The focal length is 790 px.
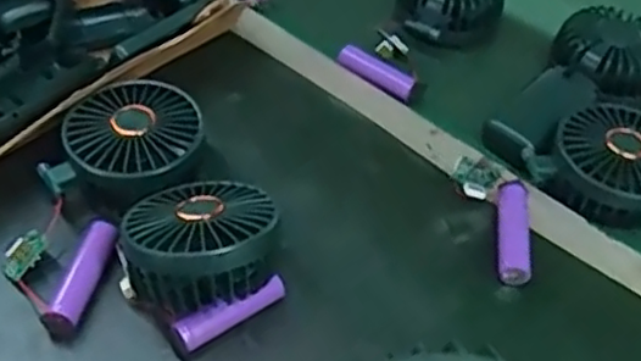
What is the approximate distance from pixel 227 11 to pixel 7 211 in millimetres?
211

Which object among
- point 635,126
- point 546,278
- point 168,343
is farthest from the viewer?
point 635,126

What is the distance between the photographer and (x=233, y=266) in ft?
1.35

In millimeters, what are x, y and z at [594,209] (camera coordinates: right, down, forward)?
(178, 19, 517)

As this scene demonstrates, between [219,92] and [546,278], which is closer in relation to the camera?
[546,278]

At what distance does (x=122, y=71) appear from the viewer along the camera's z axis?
0.53m

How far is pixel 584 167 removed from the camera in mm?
520

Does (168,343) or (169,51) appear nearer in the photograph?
(168,343)

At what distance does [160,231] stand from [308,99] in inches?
6.88

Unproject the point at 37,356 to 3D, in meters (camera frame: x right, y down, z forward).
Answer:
(-0.157, 0.097, 0.436)

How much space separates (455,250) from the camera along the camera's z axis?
0.51m

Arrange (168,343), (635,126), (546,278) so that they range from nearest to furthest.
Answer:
(168,343) → (546,278) → (635,126)

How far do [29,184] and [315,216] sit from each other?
0.19 m

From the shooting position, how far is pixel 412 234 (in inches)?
20.00

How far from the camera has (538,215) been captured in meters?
0.51

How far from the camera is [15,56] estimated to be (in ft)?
1.81

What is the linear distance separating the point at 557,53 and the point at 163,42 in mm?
315

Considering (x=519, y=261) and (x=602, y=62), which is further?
(x=602, y=62)

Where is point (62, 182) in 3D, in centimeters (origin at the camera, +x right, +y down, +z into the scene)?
(-15.9, 0.1, 48.2)

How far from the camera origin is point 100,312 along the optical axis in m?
0.45

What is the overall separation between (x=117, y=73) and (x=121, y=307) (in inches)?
6.38

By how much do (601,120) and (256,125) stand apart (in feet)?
0.78

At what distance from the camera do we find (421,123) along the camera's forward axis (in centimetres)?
57.6
